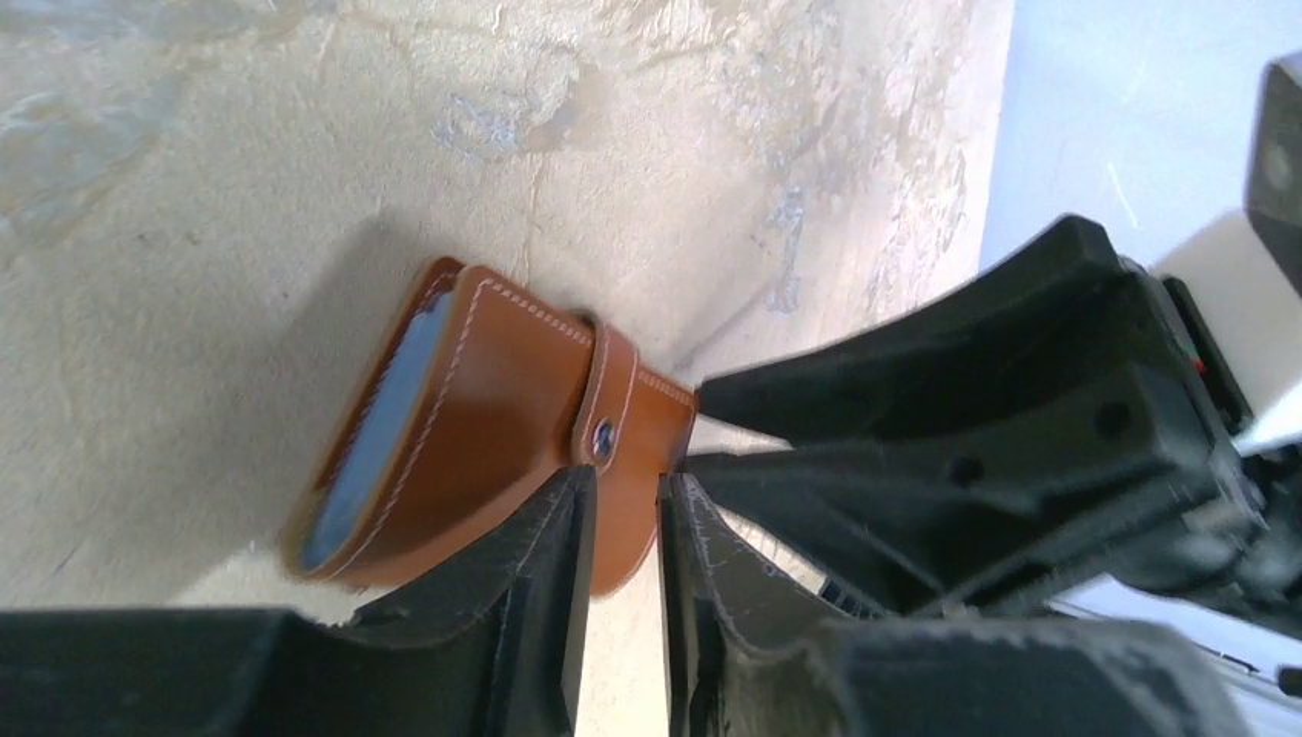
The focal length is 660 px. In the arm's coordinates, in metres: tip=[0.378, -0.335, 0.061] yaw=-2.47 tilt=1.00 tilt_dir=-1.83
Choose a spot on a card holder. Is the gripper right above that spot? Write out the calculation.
Card holder: pixel (508, 392)
Going straight down, the gripper lands at: (559, 456)
Offset right in the image ≈ -0.013 m
Offset up in the image ≈ 0.019 m
Image right, in the arm's axes = (cos(yaw), sin(yaw)) = (cos(-2.47), sin(-2.47)) = (-0.783, -0.622)
Image up, in the arm's axes = (-sin(yaw), cos(yaw)) = (0.622, -0.783)
Move = offset right × image right + offset up × image up = -0.013 × (-0.783, -0.622) + 0.019 × (0.622, -0.783) = (0.022, -0.007) m
New position = tip + move = (0.378, -0.335) + (0.022, -0.007) = (0.400, -0.342) m
Distance to move = √(0.022² + (-0.007)²) = 0.023 m
Lined up (within 0.02 m)? 0.023 ≥ 0.02, so no
